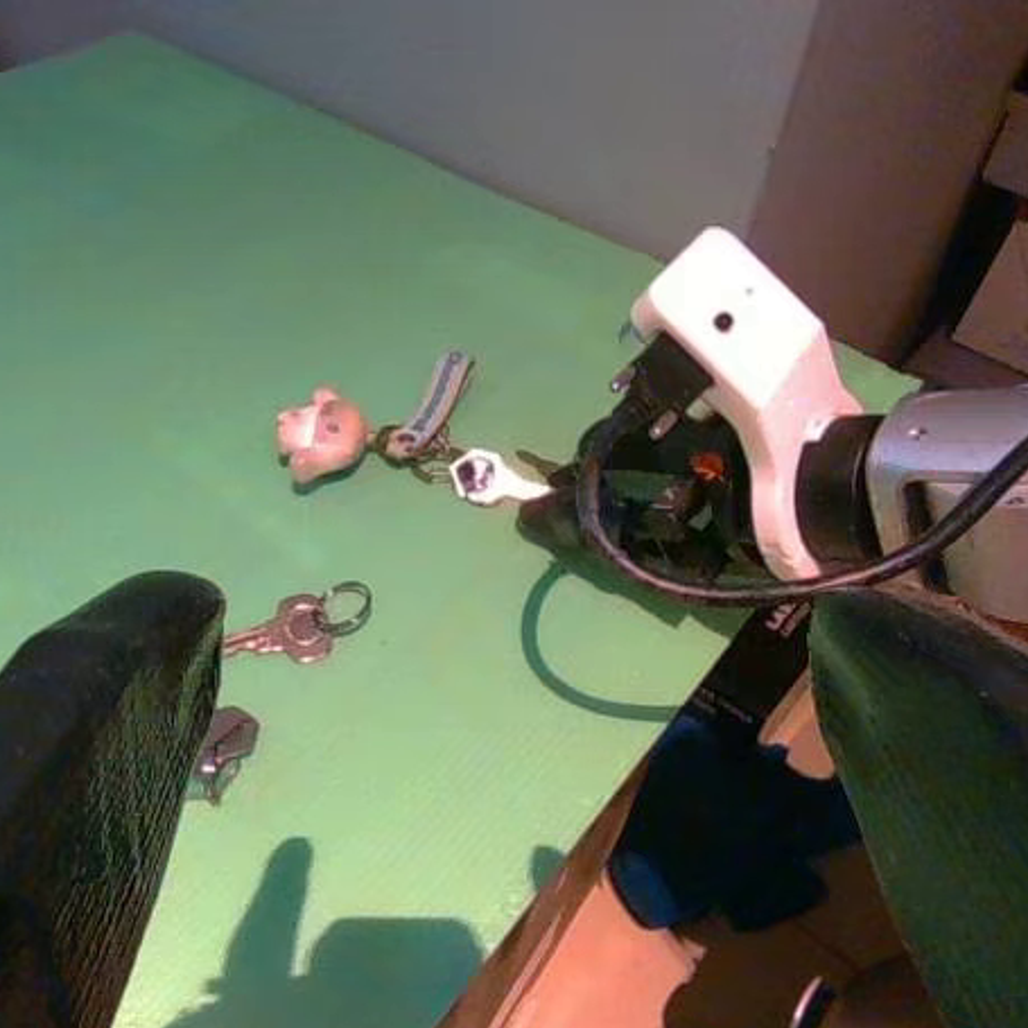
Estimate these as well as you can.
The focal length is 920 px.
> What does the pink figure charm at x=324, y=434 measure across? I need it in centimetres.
I'd put it at 3.7cm.
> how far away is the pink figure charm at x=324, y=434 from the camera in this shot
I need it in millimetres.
The depth is 369mm.
